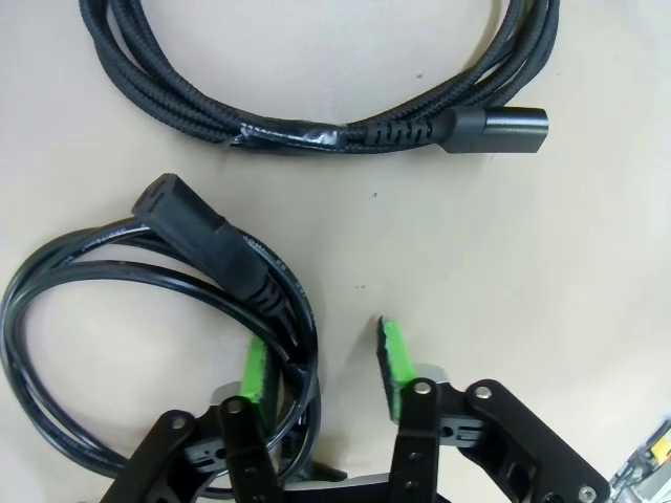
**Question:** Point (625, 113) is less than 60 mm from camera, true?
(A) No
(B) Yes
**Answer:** (A)

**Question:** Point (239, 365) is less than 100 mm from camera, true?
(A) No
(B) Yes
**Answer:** (A)

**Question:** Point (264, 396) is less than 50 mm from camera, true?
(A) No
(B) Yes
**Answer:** (A)

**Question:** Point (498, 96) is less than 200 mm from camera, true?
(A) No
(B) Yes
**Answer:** (B)

